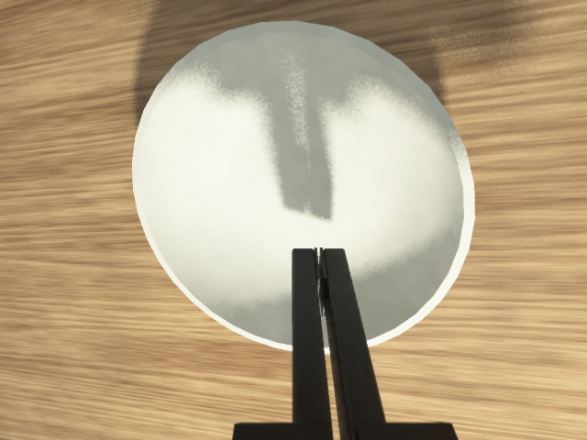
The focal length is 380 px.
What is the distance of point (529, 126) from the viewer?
0.426 ft

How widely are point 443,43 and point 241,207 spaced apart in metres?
0.10

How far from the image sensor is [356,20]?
0.13 meters

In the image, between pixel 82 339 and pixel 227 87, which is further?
pixel 82 339

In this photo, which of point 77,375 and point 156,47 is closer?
point 156,47

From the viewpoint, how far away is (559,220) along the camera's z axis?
0.14m

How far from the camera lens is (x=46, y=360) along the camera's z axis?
0.873ft

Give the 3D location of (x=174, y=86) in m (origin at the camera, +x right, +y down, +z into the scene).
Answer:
(-0.039, -0.044, 0.128)

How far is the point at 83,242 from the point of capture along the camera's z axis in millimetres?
210

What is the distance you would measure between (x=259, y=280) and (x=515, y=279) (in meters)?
0.11

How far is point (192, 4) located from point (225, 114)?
42 mm

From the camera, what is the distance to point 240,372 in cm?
21.7

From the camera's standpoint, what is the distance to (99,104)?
0.565ft

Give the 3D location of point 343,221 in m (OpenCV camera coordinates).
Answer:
(0.021, 0.001, 0.158)

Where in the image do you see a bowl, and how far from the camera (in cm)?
[302,176], 15.5 cm

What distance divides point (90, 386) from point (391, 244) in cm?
23.5

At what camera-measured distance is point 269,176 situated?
0.16m

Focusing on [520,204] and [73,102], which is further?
[73,102]
